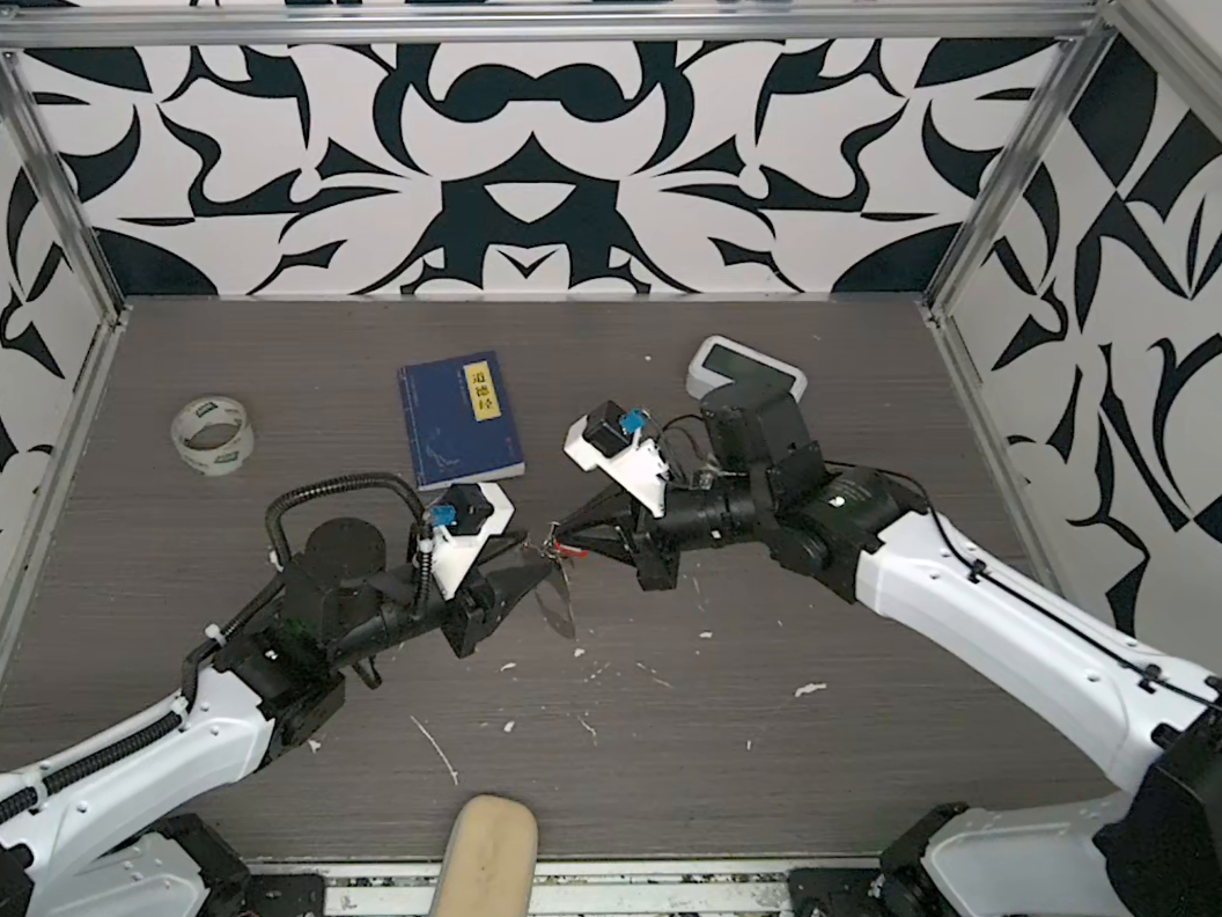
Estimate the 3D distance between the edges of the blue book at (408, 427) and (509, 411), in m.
0.13
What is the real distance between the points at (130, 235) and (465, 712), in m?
0.77
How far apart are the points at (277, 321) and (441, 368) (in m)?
0.26
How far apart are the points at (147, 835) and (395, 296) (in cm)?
77.6
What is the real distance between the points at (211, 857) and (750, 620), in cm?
57.1
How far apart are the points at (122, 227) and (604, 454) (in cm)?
81.8
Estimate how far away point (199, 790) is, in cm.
55.2
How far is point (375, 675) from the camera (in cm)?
72.9
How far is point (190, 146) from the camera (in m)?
1.08
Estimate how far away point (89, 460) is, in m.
1.08
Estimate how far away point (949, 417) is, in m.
1.14
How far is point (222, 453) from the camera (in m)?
1.02
